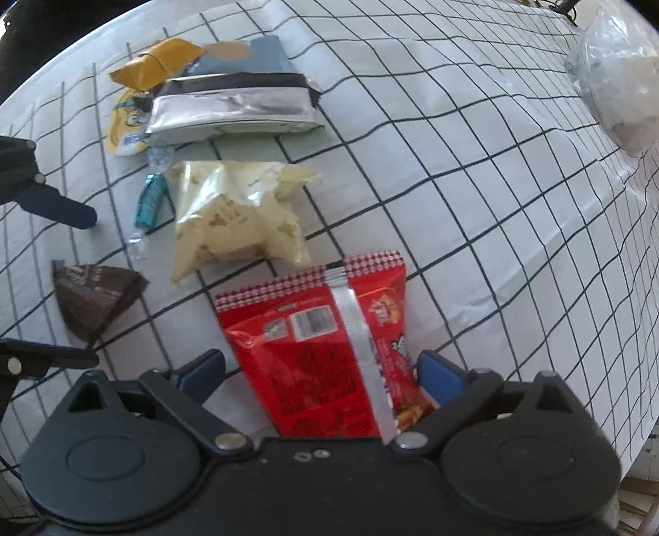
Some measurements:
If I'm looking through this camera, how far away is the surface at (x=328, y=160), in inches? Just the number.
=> 7.2
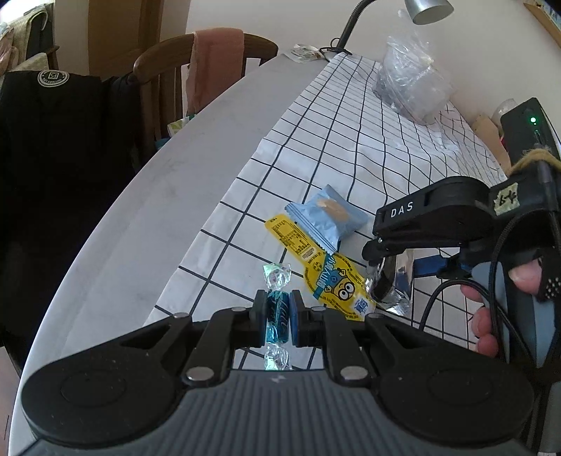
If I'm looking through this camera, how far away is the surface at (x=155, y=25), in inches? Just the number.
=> 61.3
